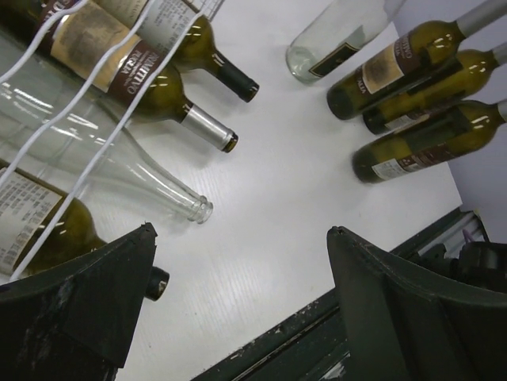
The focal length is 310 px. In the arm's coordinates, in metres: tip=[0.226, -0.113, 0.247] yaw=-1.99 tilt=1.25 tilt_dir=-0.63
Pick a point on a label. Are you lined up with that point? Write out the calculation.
Label: at (27, 202)
Spot straight below the gripper: (136, 267)
Gap right in the picture ≈ -0.103 m
Gap up in the picture ≈ 0.039 m
Picture right, in the arm's axes = (cos(yaw), sin(yaw)) = (cos(-1.99), sin(-1.99)) = (-0.407, -0.913)
Picture up, in the arm's axes = (-sin(yaw), cos(yaw)) = (0.913, -0.407)
Move = gap right * picture right + gap up * picture up = -0.103 * (-0.407, -0.913) + 0.039 * (0.913, -0.407) = (0.078, 0.078) m
Goal = tip + move = (0.226, -0.113) + (0.078, 0.078) = (0.304, -0.035) m
Distance to move = sqrt(0.078^2 + 0.078^2) = 0.110 m
Lined up (within 0.02 m)? 0.110 >= 0.02, so no
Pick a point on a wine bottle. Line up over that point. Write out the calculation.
Wine bottle: at (462, 128)
Spot straight below the gripper: (136, 267)
Gap right in the picture ≈ 0.359 m
Gap up in the picture ≈ 0.182 m
Picture right, in the arm's axes = (cos(yaw), sin(yaw)) = (cos(-1.99), sin(-1.99)) = (-0.407, -0.913)
Picture up, in the arm's axes = (-sin(yaw), cos(yaw)) = (0.913, -0.407)
Move = gap right * picture right + gap up * picture up = 0.359 * (-0.407, -0.913) + 0.182 * (0.913, -0.407) = (0.020, -0.402) m
Goal = tip + move = (0.226, -0.113) + (0.020, -0.402) = (0.246, -0.515) m
Distance to move = sqrt(0.020^2 + (-0.402)^2) = 0.402 m
Lined up to begin with (within 0.02 m)? 0.402 >= 0.02, so no
